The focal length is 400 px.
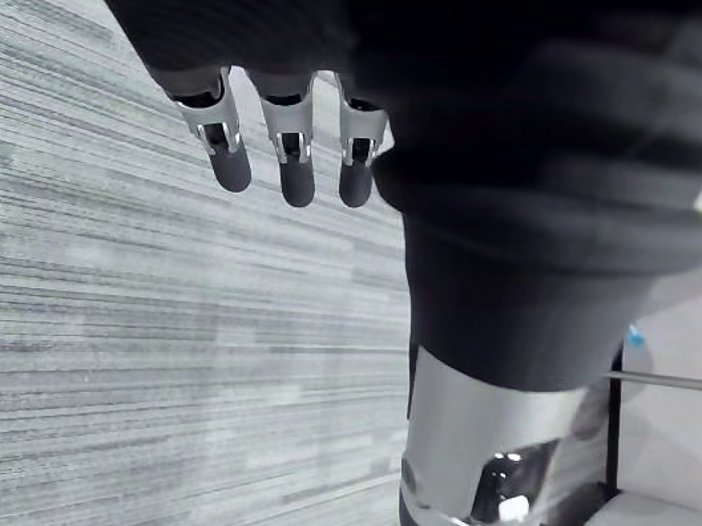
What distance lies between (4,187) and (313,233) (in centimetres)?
45.9

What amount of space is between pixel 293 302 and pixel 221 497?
1.134 feet

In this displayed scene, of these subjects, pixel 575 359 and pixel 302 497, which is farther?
pixel 302 497

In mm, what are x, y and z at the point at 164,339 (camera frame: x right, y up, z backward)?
(-285, -117, -637)

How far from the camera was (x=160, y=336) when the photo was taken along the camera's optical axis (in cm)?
63.2

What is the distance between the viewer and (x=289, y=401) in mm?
785

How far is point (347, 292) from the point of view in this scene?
87.7 cm

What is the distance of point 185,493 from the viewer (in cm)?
65.8

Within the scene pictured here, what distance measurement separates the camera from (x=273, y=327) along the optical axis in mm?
758

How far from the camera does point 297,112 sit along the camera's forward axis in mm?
138

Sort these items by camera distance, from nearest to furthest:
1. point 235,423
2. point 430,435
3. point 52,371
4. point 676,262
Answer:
point 676,262 < point 430,435 < point 52,371 < point 235,423

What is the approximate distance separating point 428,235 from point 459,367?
26 millimetres

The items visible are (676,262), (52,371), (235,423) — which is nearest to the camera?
(676,262)

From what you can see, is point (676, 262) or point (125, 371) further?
point (125, 371)

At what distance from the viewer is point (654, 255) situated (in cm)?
6.0

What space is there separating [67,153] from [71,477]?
43.2cm

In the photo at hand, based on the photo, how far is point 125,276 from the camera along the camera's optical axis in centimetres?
59.9

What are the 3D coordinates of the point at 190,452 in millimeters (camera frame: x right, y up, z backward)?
(-255, -302, -664)

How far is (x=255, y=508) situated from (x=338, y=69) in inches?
32.83

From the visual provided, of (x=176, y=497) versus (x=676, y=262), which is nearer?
(x=676, y=262)

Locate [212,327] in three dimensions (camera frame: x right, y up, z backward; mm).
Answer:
(-230, -107, -684)

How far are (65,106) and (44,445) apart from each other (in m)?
0.442

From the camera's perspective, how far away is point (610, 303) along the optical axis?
65 millimetres
